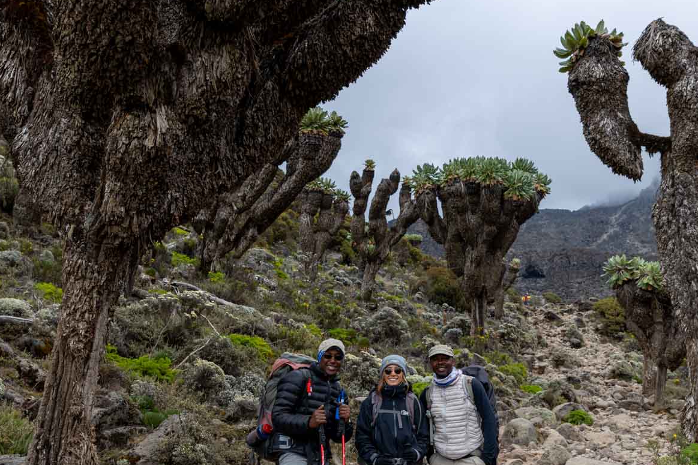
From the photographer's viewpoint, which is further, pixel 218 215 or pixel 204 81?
pixel 218 215

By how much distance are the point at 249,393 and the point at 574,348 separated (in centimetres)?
2274

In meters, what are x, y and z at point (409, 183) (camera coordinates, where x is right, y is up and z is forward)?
(2.91, 2.22, 26.96)

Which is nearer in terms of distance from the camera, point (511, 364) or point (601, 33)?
point (601, 33)

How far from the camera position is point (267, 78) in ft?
21.9

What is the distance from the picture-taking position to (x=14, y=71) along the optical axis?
6.28m

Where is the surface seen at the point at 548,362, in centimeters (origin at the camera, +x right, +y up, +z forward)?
(848, -554, 2311)

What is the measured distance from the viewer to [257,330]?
45.2ft

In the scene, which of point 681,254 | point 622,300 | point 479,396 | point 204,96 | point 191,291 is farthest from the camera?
point 622,300

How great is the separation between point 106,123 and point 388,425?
411 centimetres

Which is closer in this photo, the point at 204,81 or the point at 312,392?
the point at 312,392

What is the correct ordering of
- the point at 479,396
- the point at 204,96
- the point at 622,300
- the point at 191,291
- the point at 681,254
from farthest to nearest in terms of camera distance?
the point at 622,300, the point at 191,291, the point at 681,254, the point at 204,96, the point at 479,396

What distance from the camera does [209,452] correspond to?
718 centimetres

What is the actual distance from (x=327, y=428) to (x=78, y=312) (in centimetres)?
269

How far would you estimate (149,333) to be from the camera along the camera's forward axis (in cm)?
1152

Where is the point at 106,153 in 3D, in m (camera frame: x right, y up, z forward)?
(-2.32, 0.73, 5.66)

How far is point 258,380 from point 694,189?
8590 mm

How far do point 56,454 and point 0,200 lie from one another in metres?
15.1

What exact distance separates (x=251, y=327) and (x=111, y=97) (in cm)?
879

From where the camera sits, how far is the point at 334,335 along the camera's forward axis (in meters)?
16.2

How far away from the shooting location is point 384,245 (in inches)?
982

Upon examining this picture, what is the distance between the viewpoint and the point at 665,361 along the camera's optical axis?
52.4 ft

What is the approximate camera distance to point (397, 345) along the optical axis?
1817 cm
